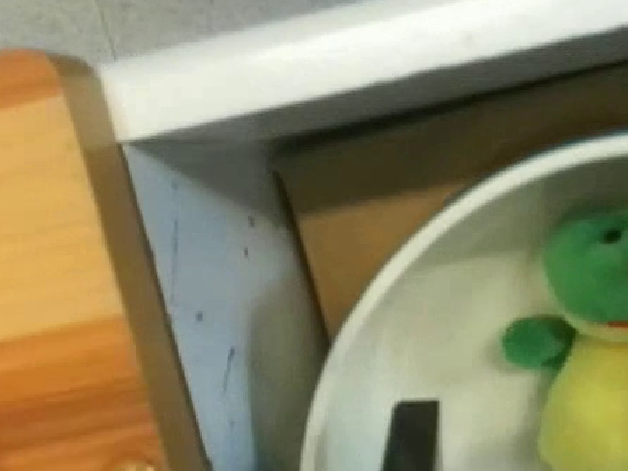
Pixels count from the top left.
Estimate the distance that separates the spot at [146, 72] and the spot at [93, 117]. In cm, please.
The distance from the spot at [146, 72] to the spot at [93, 117] is 1.1 cm.
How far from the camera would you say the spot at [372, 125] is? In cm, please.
From the lens, the spot at [372, 125] is about 22.4 cm away.
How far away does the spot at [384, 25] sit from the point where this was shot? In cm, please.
Seen from the camera, the spot at [384, 25] lies at a depth of 15.2 cm.
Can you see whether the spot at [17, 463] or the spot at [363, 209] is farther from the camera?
In this photo, of the spot at [17, 463] and the spot at [363, 209], the more distant one is the spot at [363, 209].
